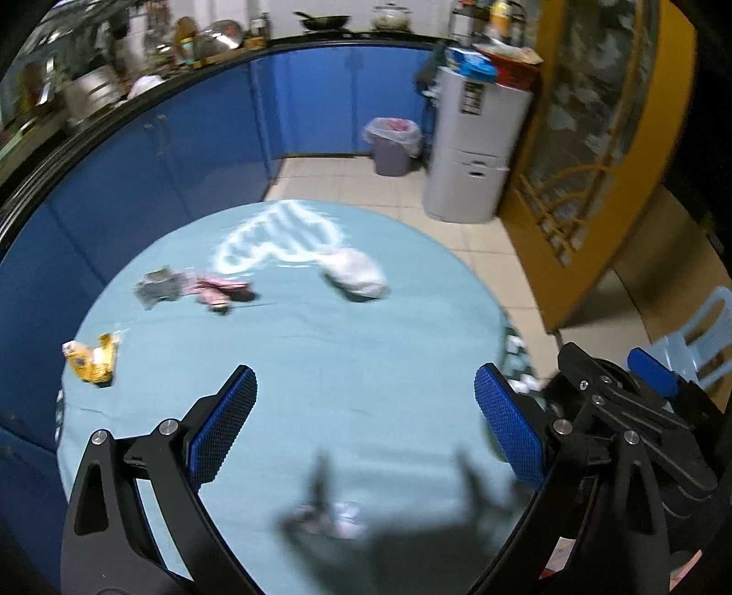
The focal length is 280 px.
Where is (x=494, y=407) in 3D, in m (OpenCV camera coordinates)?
(0.048, 0.041, 0.090)

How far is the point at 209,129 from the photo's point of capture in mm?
738

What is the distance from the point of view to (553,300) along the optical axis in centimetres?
86.5

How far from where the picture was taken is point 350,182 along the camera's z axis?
146.2cm

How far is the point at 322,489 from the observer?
6.64 inches

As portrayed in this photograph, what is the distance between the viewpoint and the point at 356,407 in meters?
0.210

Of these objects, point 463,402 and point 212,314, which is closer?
point 463,402

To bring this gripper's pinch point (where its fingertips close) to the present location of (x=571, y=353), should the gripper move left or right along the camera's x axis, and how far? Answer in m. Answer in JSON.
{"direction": "right", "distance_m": 0.116}

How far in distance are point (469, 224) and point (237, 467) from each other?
1.337 m

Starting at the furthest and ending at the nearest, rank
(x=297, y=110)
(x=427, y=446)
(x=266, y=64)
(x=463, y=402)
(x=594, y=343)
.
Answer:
(x=297, y=110) > (x=266, y=64) > (x=594, y=343) > (x=463, y=402) > (x=427, y=446)

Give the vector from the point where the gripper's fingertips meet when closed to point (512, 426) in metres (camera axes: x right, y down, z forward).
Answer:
(0.048, 0.008, -0.056)

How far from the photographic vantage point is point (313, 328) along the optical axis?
253mm

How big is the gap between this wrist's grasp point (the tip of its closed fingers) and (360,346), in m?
0.113

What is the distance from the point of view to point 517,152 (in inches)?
40.10

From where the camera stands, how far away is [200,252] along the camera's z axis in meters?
0.311

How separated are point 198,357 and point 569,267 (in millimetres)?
1016

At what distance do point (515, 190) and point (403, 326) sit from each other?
118.4 centimetres

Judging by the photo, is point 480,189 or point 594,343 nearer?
point 594,343

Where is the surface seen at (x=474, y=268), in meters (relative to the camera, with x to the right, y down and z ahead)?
(0.451, -0.106, 1.093)

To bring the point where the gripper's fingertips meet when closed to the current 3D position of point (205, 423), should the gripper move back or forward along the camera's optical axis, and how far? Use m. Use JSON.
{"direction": "back", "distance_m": 0.062}

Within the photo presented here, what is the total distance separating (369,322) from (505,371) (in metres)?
0.134

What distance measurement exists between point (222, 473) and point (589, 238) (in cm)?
98.7

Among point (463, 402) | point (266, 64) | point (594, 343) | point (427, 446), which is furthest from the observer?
point (266, 64)

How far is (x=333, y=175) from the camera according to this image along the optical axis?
151.5 centimetres

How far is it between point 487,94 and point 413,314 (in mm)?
966

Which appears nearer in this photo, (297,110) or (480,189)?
(480,189)

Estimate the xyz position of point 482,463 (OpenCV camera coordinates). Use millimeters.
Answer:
(93, 133, 179)
